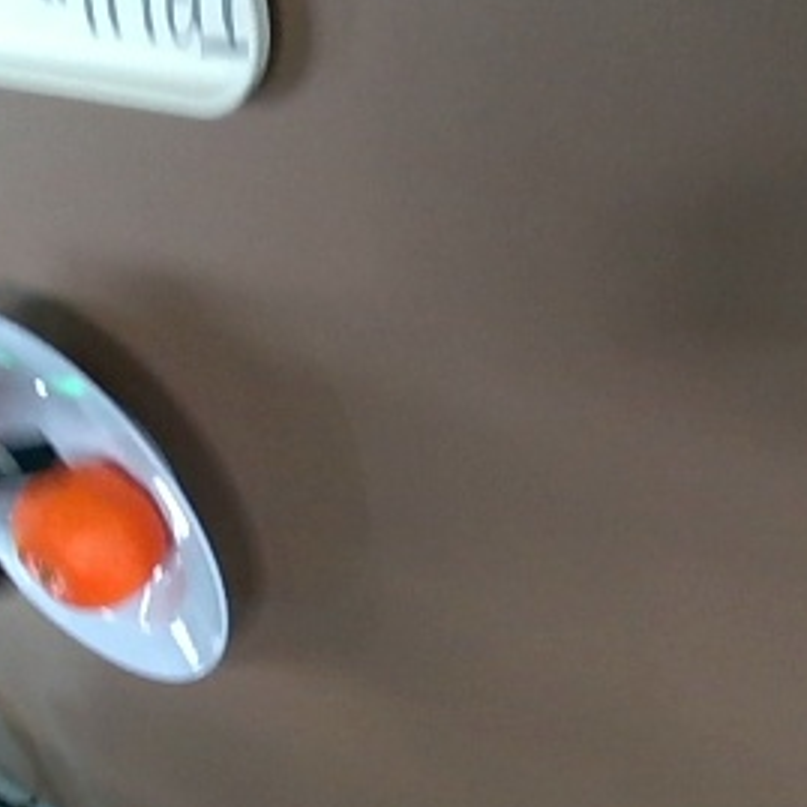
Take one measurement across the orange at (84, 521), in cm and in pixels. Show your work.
Actual span ≈ 6.8 cm
Endpoints: (58, 469), (123, 598)
Apparent span = sqrt((123 - 58)^2 + (598 - 469)^2) = 144 px
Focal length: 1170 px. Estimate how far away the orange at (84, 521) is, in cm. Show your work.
Distance from the camera = focal length * actual span / apparent span = 1170 * 6.8 / 144 = 55.2 cm
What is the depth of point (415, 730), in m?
0.564
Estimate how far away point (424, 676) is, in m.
0.529
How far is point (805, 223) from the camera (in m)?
0.297
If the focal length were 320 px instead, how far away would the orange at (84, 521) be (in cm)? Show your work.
Distance from the camera = focal length * actual span / apparent span = 320 * 6.8 / 144 = 15.1 cm
